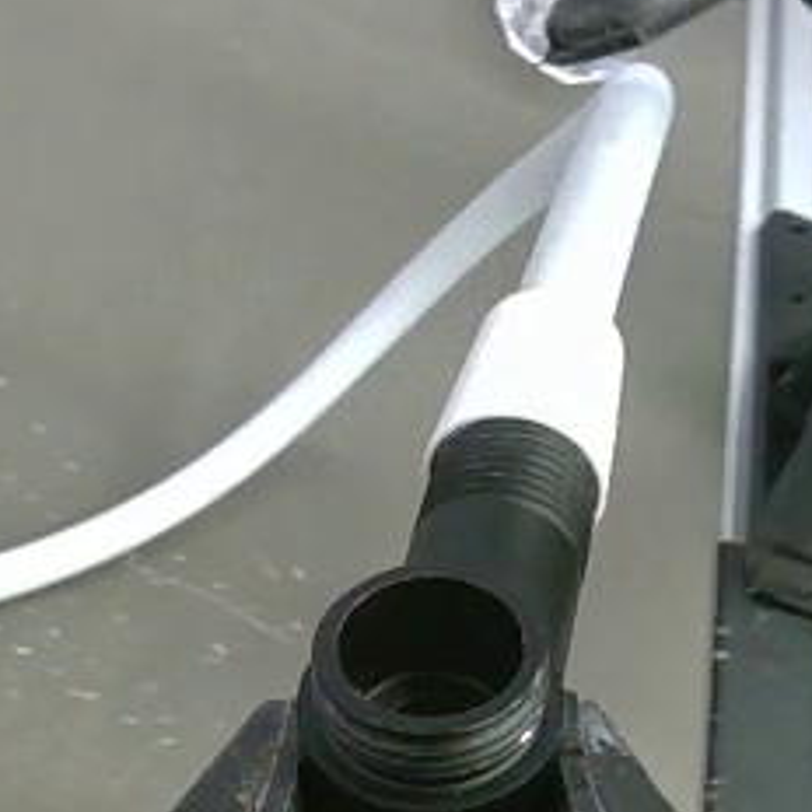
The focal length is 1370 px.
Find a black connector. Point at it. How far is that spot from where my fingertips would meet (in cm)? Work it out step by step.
Where the fingertips would meet: at (436, 738), depth ≈ 14.9 cm
Black connector: at (435, 663), depth ≈ 13.4 cm
Forward = object depth - fingertip depth = 13.4 - 14.9 = -1.5 cm
Right of the fingertips ≈ 0.0 cm
Down from the fingertips ≈ -0.9 cm
Distance = sqrt(forward^2 + right^2 + down^2) = sqrt((-1.5)^2 + 0.0^2 + (-0.9)^2) = 1.7 cm
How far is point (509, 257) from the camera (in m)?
0.552
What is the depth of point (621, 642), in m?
0.496
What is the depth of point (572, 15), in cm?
15.4
